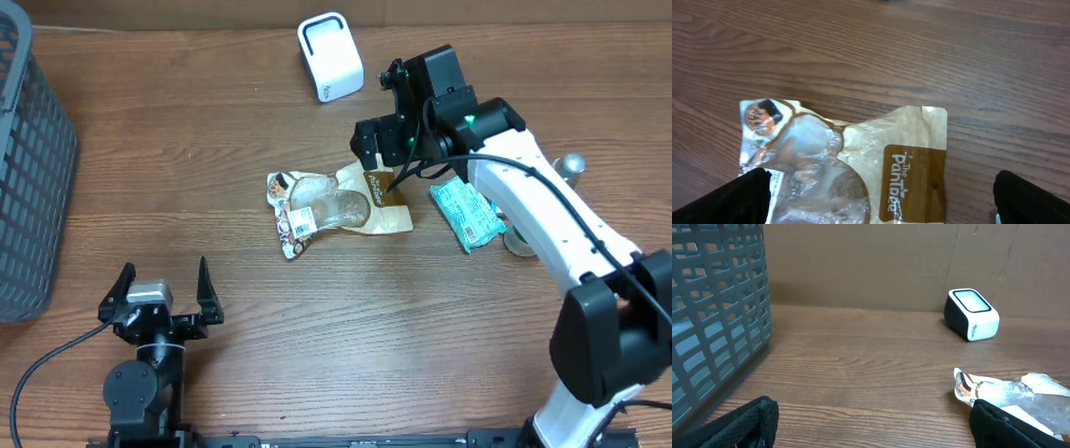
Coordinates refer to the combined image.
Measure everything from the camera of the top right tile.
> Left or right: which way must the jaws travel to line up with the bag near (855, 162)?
Left.
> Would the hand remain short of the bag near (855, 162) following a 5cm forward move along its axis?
Yes.
